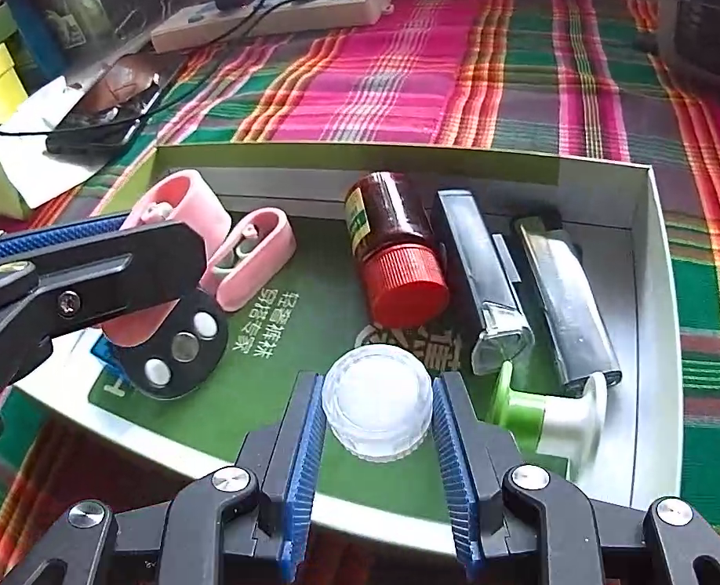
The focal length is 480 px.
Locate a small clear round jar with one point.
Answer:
(376, 404)

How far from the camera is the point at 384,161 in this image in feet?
0.655

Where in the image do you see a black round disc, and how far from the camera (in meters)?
(175,347), 0.165 meters

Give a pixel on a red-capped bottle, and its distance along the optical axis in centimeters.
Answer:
[394, 251], 16.3 centimeters

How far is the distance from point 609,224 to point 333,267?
11.9 cm

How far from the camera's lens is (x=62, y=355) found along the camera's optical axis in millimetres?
197

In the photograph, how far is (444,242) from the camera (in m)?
0.170

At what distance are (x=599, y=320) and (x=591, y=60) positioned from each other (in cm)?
23.2

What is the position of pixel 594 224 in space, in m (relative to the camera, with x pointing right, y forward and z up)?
(0.099, 0.186, 0.028)

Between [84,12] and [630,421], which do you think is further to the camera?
[84,12]

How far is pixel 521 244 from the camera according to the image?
18.0 cm

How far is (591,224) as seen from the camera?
187 millimetres

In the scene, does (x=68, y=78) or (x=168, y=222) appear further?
(x=68, y=78)

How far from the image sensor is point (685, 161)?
8.21 inches

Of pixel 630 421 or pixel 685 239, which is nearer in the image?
pixel 630 421

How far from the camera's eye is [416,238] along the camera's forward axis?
0.544ft

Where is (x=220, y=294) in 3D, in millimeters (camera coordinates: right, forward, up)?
(-55, 186, -1)

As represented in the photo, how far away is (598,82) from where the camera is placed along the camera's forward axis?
0.263 meters

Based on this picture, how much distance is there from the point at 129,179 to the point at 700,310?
0.269m

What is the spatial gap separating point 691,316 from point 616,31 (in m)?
0.284
